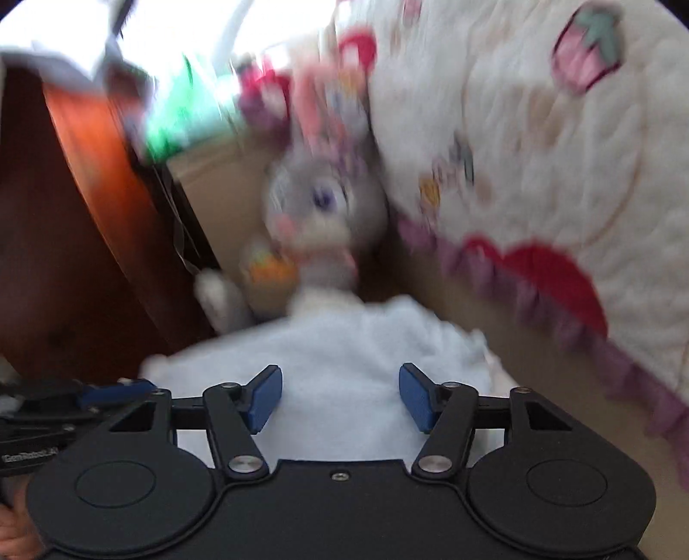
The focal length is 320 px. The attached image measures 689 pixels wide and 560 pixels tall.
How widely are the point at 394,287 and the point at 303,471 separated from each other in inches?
21.50

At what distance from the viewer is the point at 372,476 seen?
2.23 inches

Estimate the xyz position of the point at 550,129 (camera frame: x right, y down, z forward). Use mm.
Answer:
(153, -125, 177)

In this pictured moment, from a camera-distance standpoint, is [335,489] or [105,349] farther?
[105,349]

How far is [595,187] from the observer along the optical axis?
0.16 m

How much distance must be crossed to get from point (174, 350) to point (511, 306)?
51.8 cm

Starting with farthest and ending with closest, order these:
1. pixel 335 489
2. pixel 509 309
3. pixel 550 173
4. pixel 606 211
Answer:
pixel 509 309 → pixel 550 173 → pixel 606 211 → pixel 335 489

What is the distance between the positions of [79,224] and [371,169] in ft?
1.51

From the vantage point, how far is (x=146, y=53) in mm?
428

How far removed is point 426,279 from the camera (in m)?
0.48

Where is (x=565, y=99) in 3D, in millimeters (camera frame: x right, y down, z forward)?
(155, -139, 151)

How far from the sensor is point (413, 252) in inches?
19.20

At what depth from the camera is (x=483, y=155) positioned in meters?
0.26

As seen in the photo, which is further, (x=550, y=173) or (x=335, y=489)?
(x=550, y=173)

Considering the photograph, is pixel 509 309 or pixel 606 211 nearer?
pixel 606 211

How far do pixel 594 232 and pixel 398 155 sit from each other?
0.28 metres

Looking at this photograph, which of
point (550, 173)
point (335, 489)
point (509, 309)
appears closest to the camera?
point (335, 489)

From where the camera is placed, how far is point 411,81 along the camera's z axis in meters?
0.31

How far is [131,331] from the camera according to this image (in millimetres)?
462

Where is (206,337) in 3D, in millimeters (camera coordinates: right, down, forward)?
(-259, 71, 593)

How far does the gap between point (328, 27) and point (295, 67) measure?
0.422 feet

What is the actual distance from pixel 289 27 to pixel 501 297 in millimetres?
702

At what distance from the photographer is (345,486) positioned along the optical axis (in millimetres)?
54
